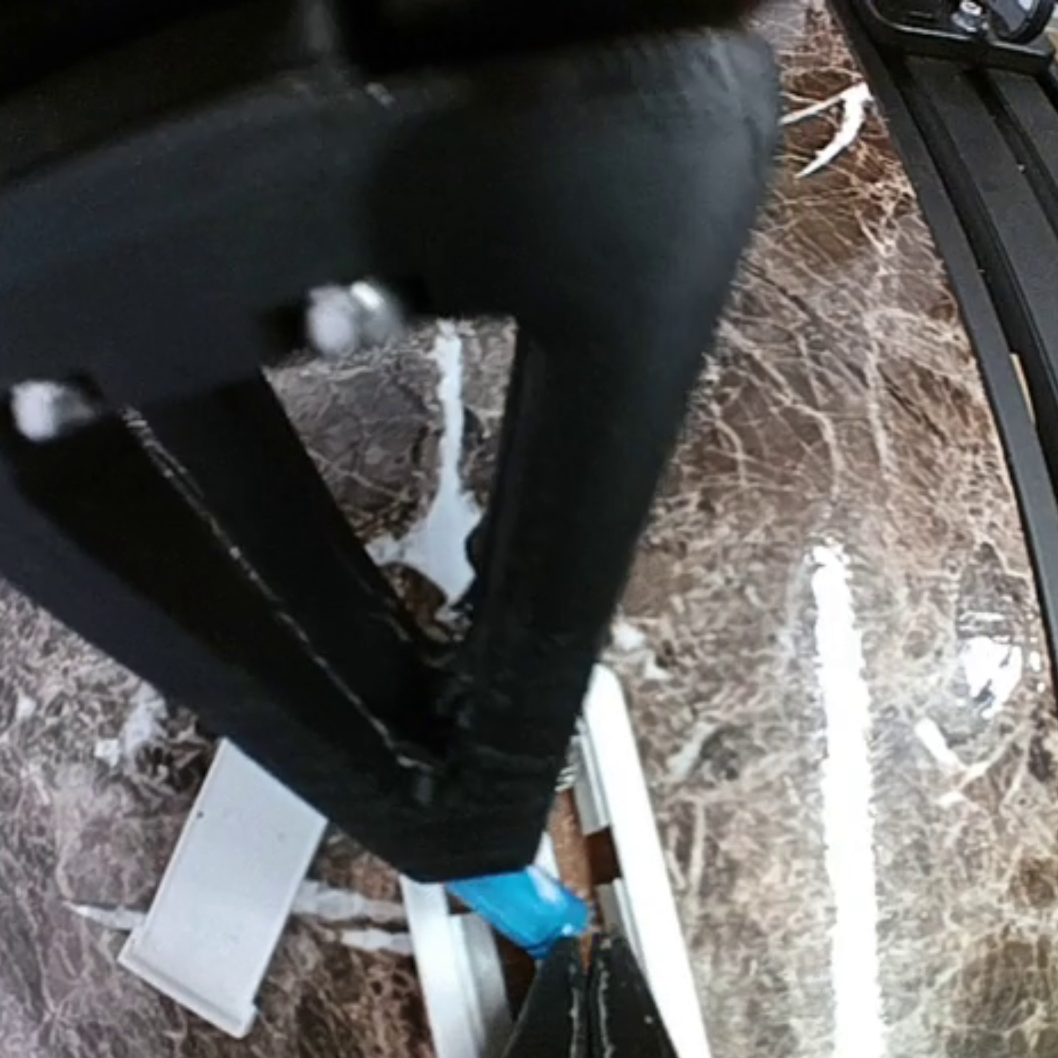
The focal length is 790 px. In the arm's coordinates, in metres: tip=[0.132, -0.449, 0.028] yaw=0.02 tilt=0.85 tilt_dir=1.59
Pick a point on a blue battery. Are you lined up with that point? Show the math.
Blue battery: pixel (529, 908)
Spot straight below the gripper: (592, 954)
Gap right in the image ≈ -0.009 m
Gap up in the image ≈ 0.008 m
Image right, in the arm's axes = (cos(yaw), sin(yaw)) = (cos(0.02), sin(0.02)) = (1.000, 0.020)
Image up, in the arm's axes = (-sin(yaw), cos(yaw)) = (-0.020, 1.000)
Move = gap right × image right + gap up × image up = -0.009 × (1.000, 0.020) + 0.008 × (-0.020, 1.000) = (-0.009, 0.008) m
New position = tip + move = (0.132, -0.449) + (-0.009, 0.008) = (0.123, -0.441) m
Length of the move = √((-0.009)² + 0.008²) = 0.012 m
Lined up (within 0.02 m)? 0.012 < 0.02, so yes
